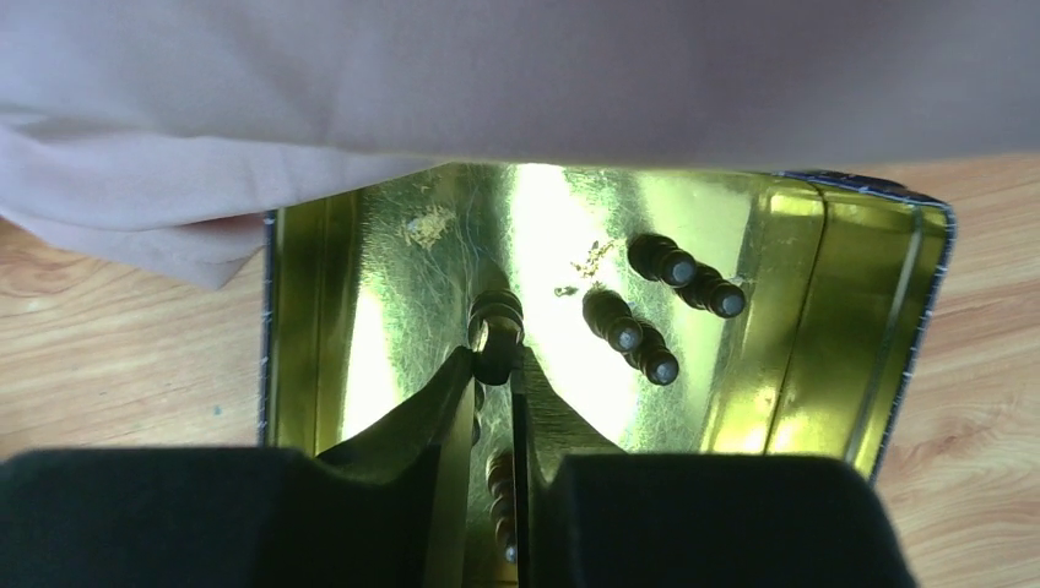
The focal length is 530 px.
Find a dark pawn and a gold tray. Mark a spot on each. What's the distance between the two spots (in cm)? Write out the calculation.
Dark pawn: at (659, 260), depth ≈ 16.3 cm
Gold tray: at (828, 241), depth ≈ 18.0 cm
Offset in the image plane ≈ 6.4 cm
Depth offset = 18.0 − 16.3 = 1.7 cm
Distance = √(offset in the image plane² + depth offset²) = √(6.4² + 1.7²) = 6.6 cm
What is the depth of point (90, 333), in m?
0.179
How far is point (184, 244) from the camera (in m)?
0.152
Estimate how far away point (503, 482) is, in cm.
19.1
